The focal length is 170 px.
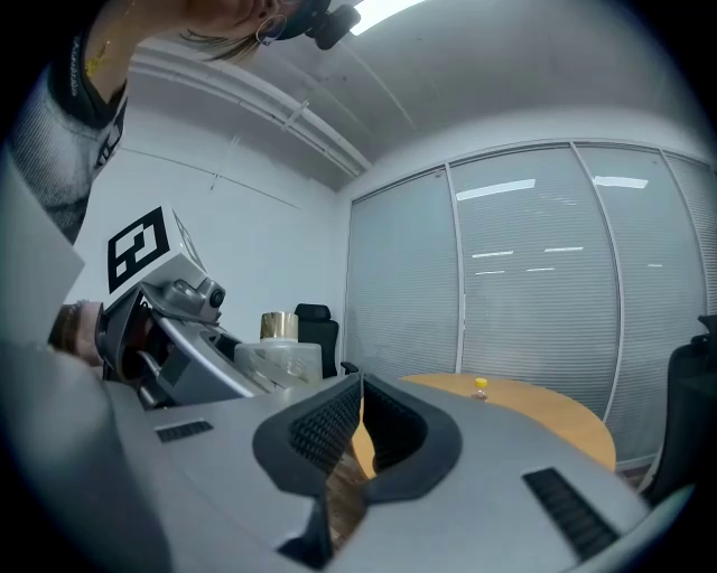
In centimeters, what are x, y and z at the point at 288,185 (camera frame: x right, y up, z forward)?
(-73.8, 103.5, 150.3)

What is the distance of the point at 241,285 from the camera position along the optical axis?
3.885ft

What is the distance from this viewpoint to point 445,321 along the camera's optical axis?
1050mm

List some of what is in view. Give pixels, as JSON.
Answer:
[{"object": "container", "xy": [280, 353]}]

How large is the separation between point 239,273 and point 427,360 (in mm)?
1563

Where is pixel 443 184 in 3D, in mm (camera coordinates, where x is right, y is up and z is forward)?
(647, 809, 1143)

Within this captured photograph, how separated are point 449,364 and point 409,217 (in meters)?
1.143

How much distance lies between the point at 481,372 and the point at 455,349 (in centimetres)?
21.6

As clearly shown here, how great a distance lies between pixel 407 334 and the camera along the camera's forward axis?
1.211 meters

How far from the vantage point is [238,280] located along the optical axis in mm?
1170

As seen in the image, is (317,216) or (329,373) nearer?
(329,373)

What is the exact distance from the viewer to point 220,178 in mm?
1039

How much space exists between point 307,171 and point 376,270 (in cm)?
140.5

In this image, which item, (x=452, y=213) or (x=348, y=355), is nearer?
(x=452, y=213)

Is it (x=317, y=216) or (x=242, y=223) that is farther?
(x=317, y=216)

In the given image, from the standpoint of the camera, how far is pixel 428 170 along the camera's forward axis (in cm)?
121.7

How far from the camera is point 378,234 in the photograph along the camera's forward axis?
4.917ft

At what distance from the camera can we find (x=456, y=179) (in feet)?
3.534
